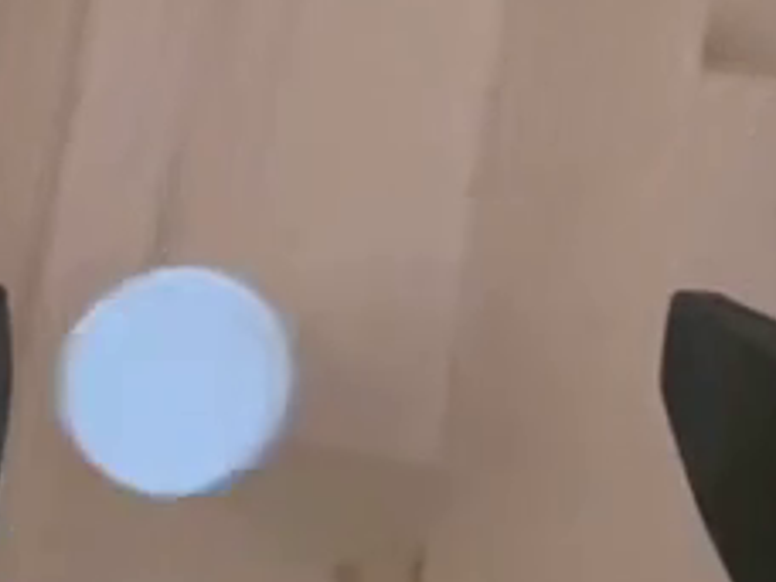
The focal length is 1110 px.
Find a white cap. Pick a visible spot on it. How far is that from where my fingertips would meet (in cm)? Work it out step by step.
Where the fingertips would meet: at (338, 346), depth ≈ 10.9 cm
White cap: at (175, 365), depth ≈ 18.6 cm
Ahead = object depth - fingertip depth = 18.6 - 10.9 = 7.7 cm
Right of the fingertips ≈ -2.0 cm
Down from the fingertips ≈ 1.6 cm
Straight-line distance = sqrt(ahead^2 + right^2 + down^2) = sqrt(7.7^2 + (-2.0)^2 + 1.6^2) = 8.1 cm
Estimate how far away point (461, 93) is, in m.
0.257
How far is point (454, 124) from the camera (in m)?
0.256
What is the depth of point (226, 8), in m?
0.264
